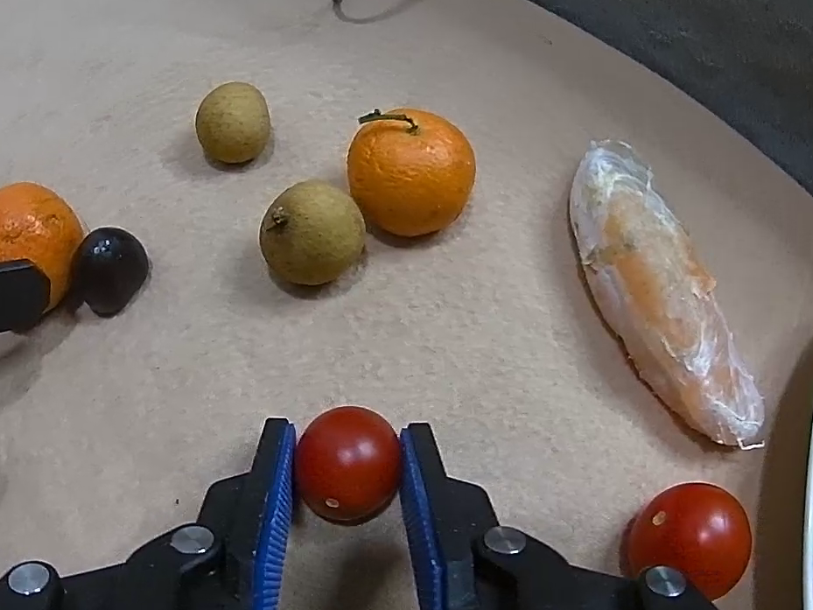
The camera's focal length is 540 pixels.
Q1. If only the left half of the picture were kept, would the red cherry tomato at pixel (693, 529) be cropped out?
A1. Yes.

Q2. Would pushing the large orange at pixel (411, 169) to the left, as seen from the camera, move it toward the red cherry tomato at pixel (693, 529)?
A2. No.

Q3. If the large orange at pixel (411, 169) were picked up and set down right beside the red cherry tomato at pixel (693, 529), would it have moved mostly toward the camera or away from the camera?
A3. Toward the camera.

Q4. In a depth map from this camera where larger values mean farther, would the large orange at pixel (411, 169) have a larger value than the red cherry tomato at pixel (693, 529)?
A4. Yes.

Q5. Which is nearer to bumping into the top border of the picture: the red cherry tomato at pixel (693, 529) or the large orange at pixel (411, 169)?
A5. The large orange.

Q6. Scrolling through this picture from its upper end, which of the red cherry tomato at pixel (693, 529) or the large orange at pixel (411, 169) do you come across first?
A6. The large orange.

